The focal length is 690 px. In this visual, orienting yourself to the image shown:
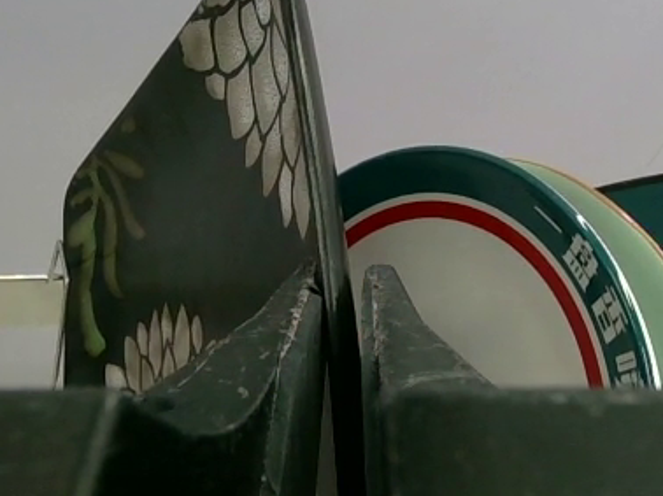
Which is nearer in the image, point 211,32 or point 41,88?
point 211,32

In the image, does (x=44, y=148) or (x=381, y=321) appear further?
(x=44, y=148)

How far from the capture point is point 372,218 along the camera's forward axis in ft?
0.915

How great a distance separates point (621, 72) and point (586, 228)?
0.452m

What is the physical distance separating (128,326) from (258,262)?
0.285 ft

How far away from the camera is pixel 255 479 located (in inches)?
2.95

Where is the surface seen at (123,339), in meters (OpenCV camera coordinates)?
(-0.071, 0.031, 0.243)

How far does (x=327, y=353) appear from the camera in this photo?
121 millimetres

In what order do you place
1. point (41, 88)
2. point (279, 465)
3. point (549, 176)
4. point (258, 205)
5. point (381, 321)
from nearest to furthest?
point (279, 465)
point (381, 321)
point (258, 205)
point (549, 176)
point (41, 88)

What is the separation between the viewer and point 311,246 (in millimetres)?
147

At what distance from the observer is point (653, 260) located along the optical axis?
0.665ft

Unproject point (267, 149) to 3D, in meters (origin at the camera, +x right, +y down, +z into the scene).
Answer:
(-0.015, -0.024, 0.166)

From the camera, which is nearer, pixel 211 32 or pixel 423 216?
pixel 211 32

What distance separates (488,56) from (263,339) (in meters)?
0.440

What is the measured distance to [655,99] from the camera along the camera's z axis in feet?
2.084

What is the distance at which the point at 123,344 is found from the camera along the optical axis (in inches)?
9.57

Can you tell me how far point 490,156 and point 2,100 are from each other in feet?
0.813

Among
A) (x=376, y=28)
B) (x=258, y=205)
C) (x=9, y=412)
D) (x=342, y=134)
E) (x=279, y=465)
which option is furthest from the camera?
(x=342, y=134)

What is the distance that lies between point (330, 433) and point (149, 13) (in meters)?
0.292

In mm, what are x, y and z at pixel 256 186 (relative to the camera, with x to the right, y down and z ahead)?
(-18, -15, 171)

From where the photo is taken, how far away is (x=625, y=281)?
189 mm

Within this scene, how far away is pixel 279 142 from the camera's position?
0.527 ft

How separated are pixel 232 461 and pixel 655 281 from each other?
0.169 metres
